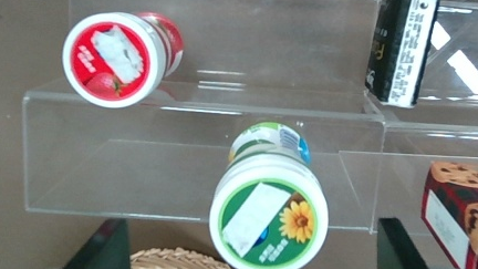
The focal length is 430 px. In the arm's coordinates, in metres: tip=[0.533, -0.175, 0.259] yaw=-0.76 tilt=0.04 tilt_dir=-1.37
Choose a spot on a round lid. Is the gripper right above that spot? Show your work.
Round lid: pixel (267, 211)
Where the gripper would land: (257, 183)
Gap right in the picture ≈ 0.004 m
Gap up in the picture ≈ -0.013 m
Picture right, in the arm's axes = (cos(yaw), sin(yaw)) = (cos(-0.76), sin(-0.76)) = (0.725, -0.689)
Picture up, in the arm's axes = (-sin(yaw), cos(yaw)) = (0.689, 0.725)
Move = gap right × picture right + gap up × picture up = 0.004 × (0.725, -0.689) + (-0.013) × (0.689, 0.725) = (-0.006, -0.012) m
New position = tip + move = (0.533, -0.175) + (-0.006, -0.012) = (0.527, -0.187) m
Distance to move = √((-0.006)² + (-0.012)²) = 0.013 m
Lined up (within 0.02 m)? 0.013 < 0.02, so yes
